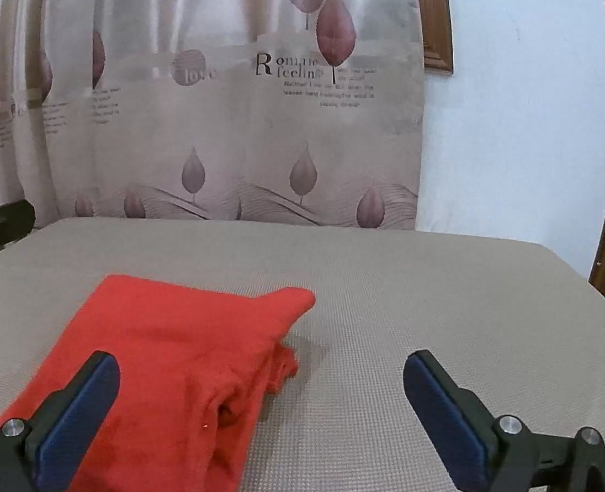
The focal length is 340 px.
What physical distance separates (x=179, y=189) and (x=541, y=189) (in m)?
0.802

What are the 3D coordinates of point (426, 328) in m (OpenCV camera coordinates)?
(0.141, 0.091, 0.358)

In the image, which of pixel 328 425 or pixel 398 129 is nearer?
pixel 328 425

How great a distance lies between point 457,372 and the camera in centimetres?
28.7

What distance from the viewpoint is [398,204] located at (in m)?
0.662

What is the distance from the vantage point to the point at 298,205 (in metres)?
0.670

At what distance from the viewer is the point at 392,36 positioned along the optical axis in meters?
0.536

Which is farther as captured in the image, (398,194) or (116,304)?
(398,194)

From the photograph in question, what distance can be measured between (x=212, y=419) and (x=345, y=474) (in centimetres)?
9.9

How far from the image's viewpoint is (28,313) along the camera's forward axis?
1.058 feet

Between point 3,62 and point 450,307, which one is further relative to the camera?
point 3,62

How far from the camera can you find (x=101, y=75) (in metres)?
0.561

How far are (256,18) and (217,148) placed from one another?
0.276 m

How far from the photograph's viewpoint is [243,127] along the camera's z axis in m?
0.619

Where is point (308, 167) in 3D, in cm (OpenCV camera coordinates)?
(1.3, -14.7, 63.1)

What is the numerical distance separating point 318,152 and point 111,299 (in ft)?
1.489

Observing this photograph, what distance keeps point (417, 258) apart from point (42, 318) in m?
0.555

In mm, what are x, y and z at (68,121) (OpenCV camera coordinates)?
(-524, -293, 604)

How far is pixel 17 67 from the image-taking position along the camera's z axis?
53.5 centimetres

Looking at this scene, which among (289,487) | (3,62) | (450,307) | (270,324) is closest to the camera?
(289,487)

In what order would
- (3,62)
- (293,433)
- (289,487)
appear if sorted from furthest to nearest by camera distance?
(3,62)
(293,433)
(289,487)

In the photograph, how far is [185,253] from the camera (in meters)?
0.527

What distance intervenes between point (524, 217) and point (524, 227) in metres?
0.022
